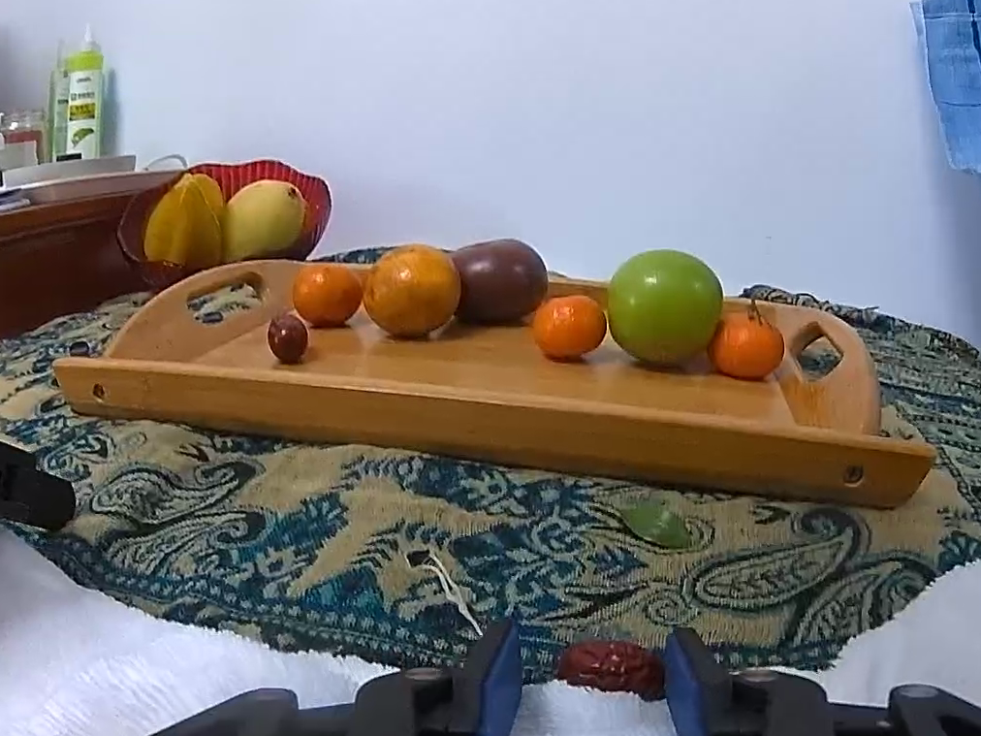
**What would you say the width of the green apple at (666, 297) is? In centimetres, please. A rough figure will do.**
Close to 6 centimetres.

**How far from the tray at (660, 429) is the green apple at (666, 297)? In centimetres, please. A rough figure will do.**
I get 11 centimetres.

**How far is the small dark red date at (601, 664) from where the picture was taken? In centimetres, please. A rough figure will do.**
17 centimetres or so.

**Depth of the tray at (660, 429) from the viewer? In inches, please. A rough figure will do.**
Roughly 10 inches from the viewpoint.

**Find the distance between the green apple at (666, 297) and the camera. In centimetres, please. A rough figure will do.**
Maybe 34 centimetres.

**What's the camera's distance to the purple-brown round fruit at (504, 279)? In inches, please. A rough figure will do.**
Roughly 16 inches from the viewpoint.

